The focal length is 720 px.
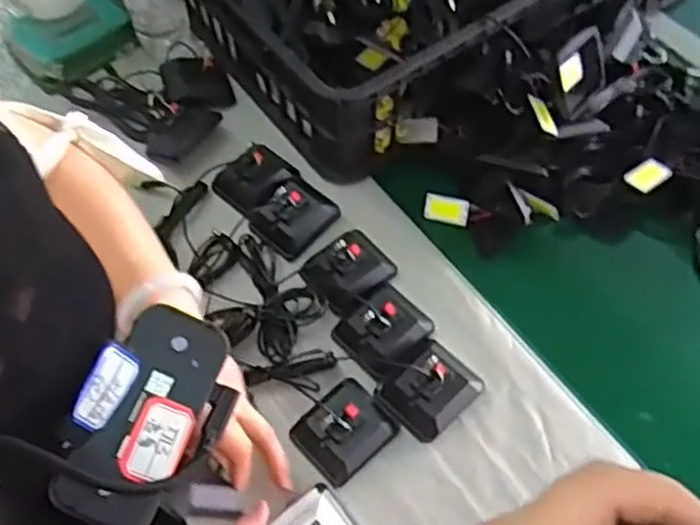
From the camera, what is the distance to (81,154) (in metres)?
0.62

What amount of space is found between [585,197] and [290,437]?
0.40 m

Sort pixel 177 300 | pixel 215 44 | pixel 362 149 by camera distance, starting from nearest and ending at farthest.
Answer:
pixel 177 300 < pixel 362 149 < pixel 215 44

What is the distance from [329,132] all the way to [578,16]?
34.7cm

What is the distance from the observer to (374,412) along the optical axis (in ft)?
2.09

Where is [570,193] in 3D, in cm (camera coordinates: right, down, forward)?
(23.2, -7.3, 76.8)

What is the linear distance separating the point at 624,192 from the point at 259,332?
0.41 m

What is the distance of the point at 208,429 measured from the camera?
14.01 inches

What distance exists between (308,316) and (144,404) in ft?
1.19

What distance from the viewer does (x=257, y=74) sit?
0.84 metres

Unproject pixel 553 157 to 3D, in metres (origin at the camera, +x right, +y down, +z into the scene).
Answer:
(0.217, -0.113, 0.780)

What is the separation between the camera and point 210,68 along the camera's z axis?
85.8 cm

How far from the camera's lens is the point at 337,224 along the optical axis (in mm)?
757

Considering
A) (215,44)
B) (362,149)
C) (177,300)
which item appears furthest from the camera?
(215,44)

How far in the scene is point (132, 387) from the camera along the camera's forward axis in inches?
13.30

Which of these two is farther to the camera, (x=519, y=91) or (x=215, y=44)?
(x=215, y=44)

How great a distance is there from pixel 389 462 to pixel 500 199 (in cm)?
29.9

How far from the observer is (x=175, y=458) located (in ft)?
1.10

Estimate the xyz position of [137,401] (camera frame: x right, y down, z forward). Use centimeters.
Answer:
(-10.1, 6.6, 34.0)

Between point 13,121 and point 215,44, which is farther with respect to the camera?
point 215,44

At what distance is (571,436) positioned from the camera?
64.3cm

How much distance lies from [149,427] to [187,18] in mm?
701

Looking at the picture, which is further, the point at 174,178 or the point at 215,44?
the point at 215,44
